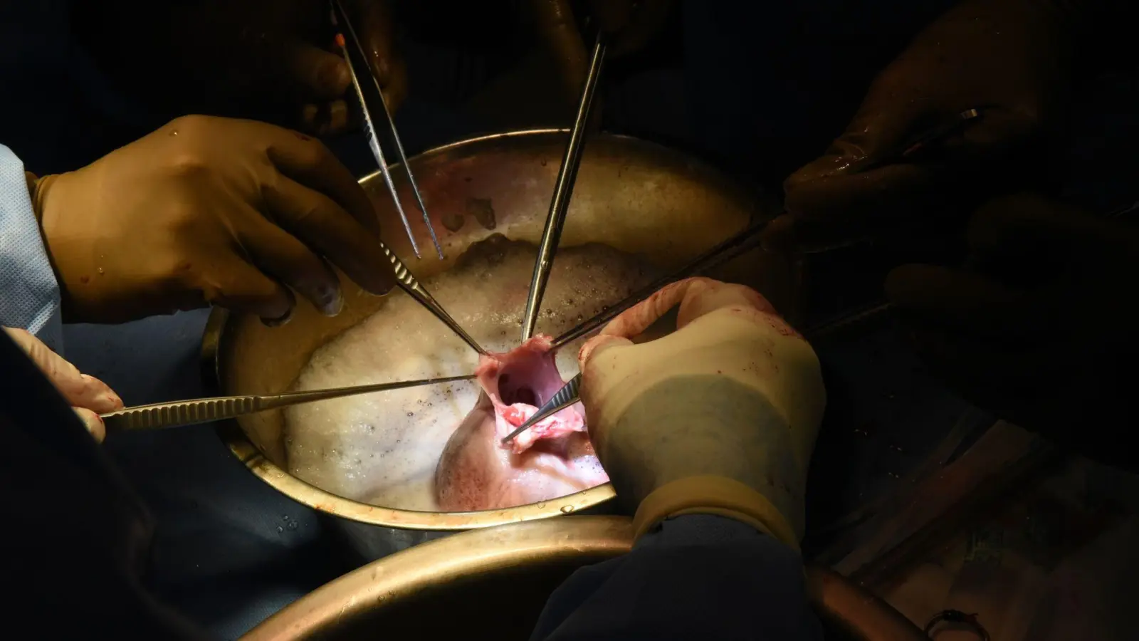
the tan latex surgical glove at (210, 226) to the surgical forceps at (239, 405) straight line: 7.9 centimetres
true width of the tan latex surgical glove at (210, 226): 8.3 centimetres
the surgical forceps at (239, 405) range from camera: 37.6 centimetres
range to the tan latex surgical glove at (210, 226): 38.8 centimetres
